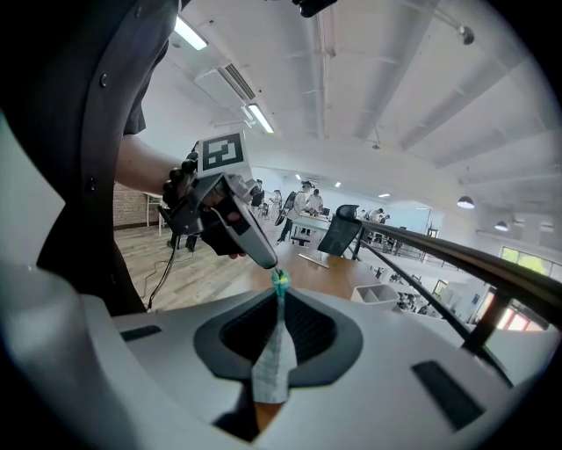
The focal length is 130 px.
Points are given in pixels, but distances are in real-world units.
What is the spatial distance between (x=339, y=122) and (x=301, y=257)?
12.699 ft

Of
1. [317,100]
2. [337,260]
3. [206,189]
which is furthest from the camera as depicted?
[317,100]

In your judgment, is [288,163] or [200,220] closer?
[200,220]

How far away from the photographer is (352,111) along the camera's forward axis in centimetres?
235.4

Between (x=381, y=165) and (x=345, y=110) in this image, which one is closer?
(x=345, y=110)

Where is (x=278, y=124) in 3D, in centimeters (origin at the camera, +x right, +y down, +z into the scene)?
(-7.4, -292.0, 346.0)

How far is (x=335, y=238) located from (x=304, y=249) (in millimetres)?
625

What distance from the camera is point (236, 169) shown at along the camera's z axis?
0.479 ft

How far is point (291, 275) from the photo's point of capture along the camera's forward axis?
50.5cm

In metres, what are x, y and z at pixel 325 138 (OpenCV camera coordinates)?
(1.382, -2.593, 3.629)

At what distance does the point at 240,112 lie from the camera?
8.997ft

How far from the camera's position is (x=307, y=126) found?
3349mm

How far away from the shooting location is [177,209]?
0.154 m

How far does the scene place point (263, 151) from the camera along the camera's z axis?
4341mm

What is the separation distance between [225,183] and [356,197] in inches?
207.31

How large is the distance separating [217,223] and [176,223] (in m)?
0.058

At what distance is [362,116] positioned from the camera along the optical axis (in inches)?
95.20

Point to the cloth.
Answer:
(274,352)
